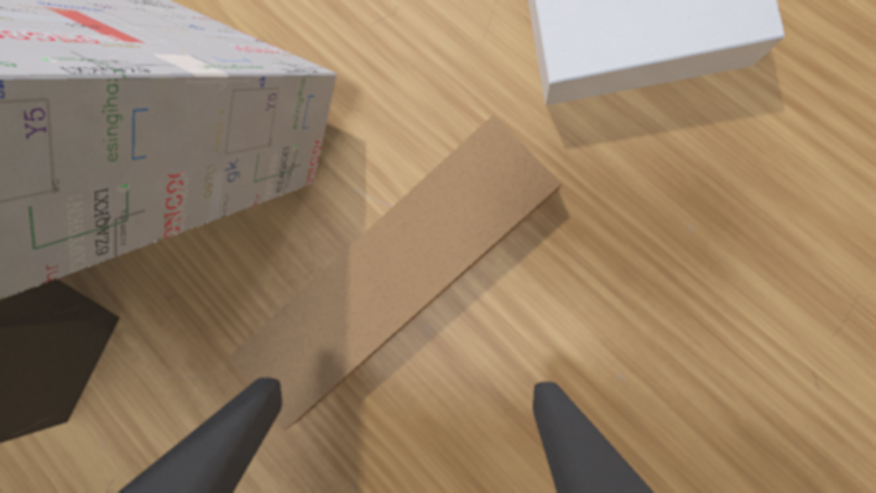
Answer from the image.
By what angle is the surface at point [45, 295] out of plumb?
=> Approx. 0 degrees.
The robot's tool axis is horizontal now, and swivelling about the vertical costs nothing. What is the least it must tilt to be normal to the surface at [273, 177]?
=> Approx. 0 degrees.
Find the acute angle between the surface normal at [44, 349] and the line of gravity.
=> Approx. 90 degrees.
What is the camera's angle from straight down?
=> Approx. 10 degrees.
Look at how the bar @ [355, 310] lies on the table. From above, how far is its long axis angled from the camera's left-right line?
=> Approx. 41 degrees.
